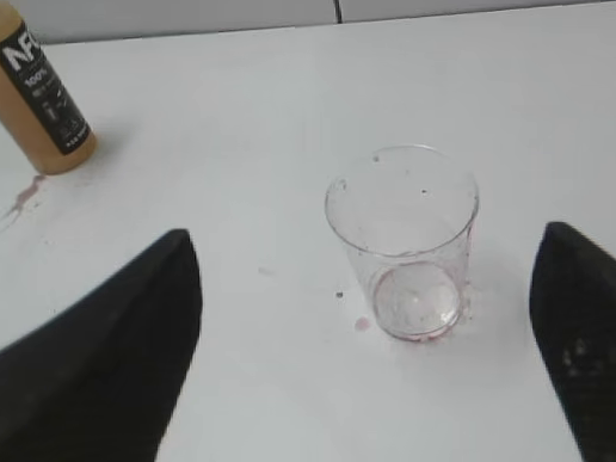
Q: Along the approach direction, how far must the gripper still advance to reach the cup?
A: approximately 20.7 centimetres
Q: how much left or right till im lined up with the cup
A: 2.5 centimetres to the right
